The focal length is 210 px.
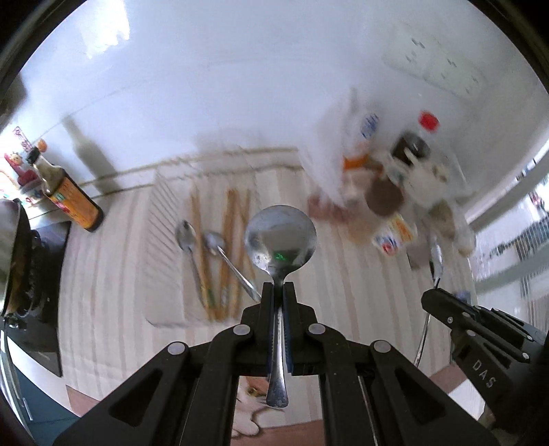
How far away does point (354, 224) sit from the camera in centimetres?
33.8

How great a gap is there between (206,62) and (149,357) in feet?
1.502

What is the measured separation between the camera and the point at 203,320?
0.294 m

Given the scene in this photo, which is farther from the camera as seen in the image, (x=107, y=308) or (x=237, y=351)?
(x=107, y=308)

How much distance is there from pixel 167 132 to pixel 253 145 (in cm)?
16.6

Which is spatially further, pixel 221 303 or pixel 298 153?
pixel 298 153

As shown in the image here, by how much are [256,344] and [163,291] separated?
0.302 m

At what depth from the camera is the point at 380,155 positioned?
1.316 ft

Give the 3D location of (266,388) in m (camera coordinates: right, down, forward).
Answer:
(-0.015, 0.233, 0.253)

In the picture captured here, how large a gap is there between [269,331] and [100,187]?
0.527 m

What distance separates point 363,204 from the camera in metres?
0.290

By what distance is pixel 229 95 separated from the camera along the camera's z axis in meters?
0.268

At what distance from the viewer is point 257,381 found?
10.14 inches

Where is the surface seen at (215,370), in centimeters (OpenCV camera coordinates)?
(-1.9, 4.3, 5.4)

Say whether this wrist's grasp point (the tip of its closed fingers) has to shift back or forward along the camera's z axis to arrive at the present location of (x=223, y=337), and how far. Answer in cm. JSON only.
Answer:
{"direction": "back", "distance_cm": 5.9}

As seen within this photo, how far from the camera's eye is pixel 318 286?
12.85 inches

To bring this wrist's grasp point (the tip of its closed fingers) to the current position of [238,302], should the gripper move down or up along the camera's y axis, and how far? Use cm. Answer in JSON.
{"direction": "down", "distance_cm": 7.2}

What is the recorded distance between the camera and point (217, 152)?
37.8 cm

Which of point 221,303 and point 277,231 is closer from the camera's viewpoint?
point 277,231

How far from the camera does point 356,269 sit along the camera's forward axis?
1.119 feet

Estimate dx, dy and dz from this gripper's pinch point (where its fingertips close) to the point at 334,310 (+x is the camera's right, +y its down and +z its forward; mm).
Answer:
(93, 89, 181)

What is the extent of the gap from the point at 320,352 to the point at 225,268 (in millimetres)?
281

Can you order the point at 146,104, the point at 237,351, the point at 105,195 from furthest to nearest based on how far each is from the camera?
the point at 105,195 → the point at 146,104 → the point at 237,351

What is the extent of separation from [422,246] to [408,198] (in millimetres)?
166

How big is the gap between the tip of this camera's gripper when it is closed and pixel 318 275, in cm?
21.8

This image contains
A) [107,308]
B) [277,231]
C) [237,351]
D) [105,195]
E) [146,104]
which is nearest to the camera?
[237,351]

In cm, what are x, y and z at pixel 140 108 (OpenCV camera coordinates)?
(-22.2, -20.2, 24.5)
